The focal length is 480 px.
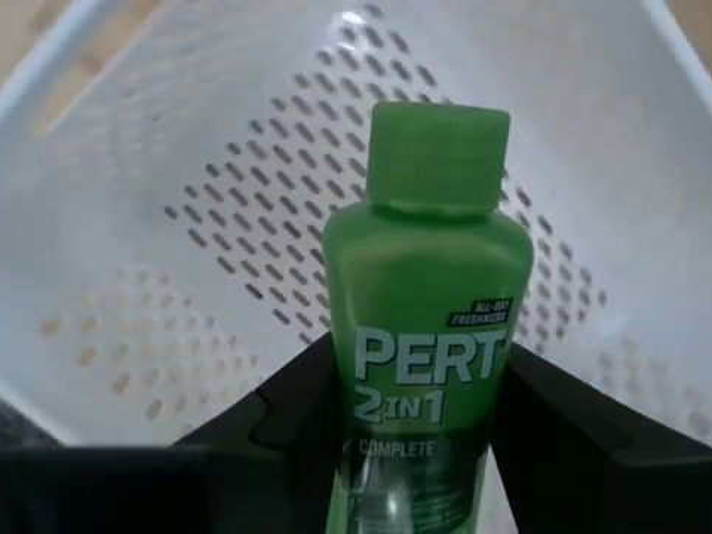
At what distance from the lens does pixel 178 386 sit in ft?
0.658

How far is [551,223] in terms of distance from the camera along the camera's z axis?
0.183 meters

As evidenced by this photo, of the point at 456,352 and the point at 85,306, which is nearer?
the point at 456,352

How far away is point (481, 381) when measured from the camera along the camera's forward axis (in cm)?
8.1

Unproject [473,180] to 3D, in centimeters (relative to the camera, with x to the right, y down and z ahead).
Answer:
(1.9, -1.4, 7.6)

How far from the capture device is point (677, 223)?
0.615 feet

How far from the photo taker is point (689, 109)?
0.578 feet

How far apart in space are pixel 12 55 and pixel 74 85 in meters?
0.021

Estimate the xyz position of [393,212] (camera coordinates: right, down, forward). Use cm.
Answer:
(0.6, -0.9, 7.9)

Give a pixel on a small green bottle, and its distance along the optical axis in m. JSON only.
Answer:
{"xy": [422, 303], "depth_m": 0.075}

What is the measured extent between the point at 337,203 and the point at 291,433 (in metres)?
0.124

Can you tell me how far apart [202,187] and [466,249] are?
0.413ft

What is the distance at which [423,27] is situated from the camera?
0.531 ft

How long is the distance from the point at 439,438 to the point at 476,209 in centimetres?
3.9

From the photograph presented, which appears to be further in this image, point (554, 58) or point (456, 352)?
point (554, 58)

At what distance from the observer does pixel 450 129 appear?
0.073 meters

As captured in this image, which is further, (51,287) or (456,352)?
(51,287)

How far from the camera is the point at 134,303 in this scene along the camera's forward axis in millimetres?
189
